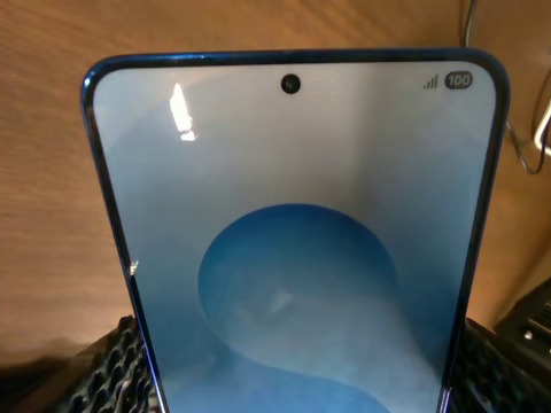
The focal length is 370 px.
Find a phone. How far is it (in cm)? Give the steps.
Pixel: (296, 164)
Endpoints: (114, 231), (481, 231)
Size in pixels = 481 − 114 = 367 px
True size ≈ 7.7 cm
Distance from the camera = focal length × true size ÷ size in pixels = 370 × 7.7 ÷ 367 = 7.8 cm
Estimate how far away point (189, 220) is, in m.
0.078
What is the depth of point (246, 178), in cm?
7.4
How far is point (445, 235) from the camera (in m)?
0.078
